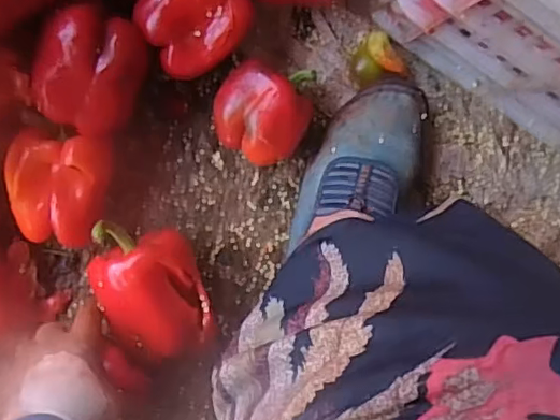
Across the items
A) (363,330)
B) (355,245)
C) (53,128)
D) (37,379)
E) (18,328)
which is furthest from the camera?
(18,328)

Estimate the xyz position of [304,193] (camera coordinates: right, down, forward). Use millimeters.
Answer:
(23, -15, 615)

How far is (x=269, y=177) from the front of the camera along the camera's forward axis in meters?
0.615

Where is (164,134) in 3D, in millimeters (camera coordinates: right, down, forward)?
(-108, -71, 611)

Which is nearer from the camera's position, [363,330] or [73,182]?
[363,330]

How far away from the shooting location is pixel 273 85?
1.774 feet

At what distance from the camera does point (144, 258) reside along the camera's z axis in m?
0.549

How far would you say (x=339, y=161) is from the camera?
2.006 ft

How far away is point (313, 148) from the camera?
1.997 ft

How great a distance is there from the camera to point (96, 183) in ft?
1.835

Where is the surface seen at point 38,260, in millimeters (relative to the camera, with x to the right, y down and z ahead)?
(-225, 47, 598)

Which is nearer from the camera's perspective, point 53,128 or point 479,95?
point 53,128

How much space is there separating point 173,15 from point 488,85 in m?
0.294

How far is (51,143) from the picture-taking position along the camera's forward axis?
0.540m

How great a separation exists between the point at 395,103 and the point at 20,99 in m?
0.326

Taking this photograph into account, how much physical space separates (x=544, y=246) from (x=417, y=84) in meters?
0.199

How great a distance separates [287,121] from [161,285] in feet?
0.577

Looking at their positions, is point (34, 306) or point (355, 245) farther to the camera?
point (34, 306)

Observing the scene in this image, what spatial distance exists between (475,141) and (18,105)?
40.7 cm

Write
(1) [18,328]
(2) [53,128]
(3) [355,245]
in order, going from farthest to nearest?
1. (1) [18,328]
2. (2) [53,128]
3. (3) [355,245]

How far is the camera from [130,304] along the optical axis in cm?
54.7

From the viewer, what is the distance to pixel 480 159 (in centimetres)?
61.4

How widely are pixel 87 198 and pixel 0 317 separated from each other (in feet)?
0.473
